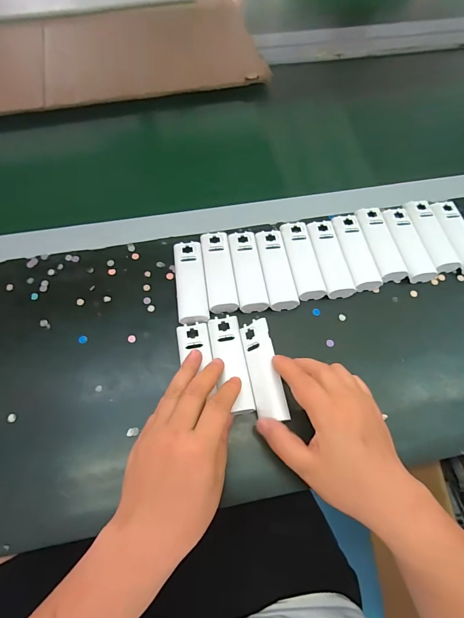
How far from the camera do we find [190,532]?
25.9cm

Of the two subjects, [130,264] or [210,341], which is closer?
[210,341]

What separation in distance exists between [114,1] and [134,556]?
2.915ft

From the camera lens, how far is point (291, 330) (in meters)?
0.38

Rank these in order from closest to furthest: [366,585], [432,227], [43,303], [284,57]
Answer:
[43,303] < [432,227] < [366,585] < [284,57]

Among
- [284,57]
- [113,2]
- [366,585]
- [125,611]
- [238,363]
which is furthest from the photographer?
[113,2]

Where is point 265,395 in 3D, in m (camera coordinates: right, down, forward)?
(0.032, 0.083, 0.330)

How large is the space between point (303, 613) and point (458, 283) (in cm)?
42.9

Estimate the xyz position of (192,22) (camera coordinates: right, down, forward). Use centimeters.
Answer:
(-7.8, -56.5, 67.6)

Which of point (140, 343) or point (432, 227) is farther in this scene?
point (432, 227)

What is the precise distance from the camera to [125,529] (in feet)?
0.85

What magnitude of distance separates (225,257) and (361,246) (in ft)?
0.55

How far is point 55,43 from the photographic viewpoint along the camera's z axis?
61.1 cm

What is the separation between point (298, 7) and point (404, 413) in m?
1.78

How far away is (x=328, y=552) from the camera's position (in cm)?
49.9

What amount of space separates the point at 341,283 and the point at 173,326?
0.20 m

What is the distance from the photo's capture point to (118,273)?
0.41 m

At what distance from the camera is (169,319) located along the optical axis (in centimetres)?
38.4

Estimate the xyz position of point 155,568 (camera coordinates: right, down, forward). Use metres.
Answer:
(-0.056, 0.189, 0.250)

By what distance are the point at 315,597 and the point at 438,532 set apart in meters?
0.23

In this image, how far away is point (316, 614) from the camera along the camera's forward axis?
0.39m

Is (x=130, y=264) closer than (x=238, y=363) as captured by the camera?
No

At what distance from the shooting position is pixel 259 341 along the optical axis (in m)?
0.35
